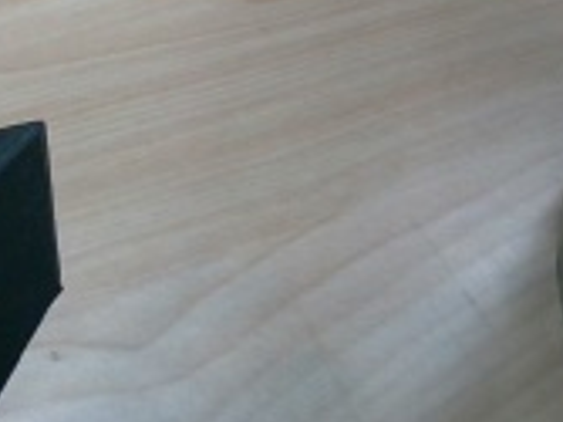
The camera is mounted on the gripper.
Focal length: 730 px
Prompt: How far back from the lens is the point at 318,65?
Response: 0.223 meters.

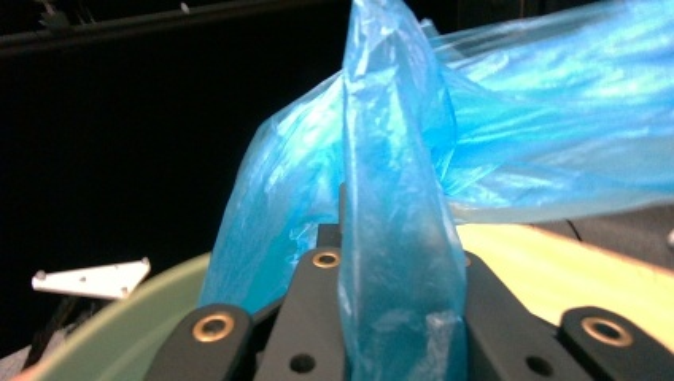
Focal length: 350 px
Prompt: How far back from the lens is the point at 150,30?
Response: 0.879 meters.

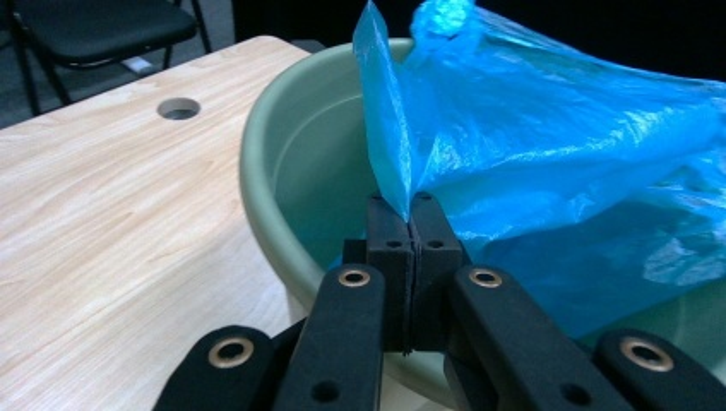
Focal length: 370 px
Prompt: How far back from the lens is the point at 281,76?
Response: 0.177 meters.

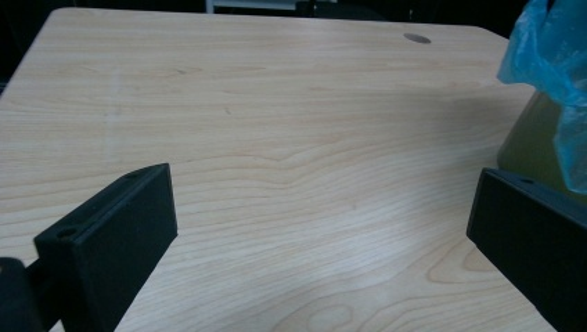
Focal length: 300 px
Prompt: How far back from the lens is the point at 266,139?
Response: 0.251 meters.

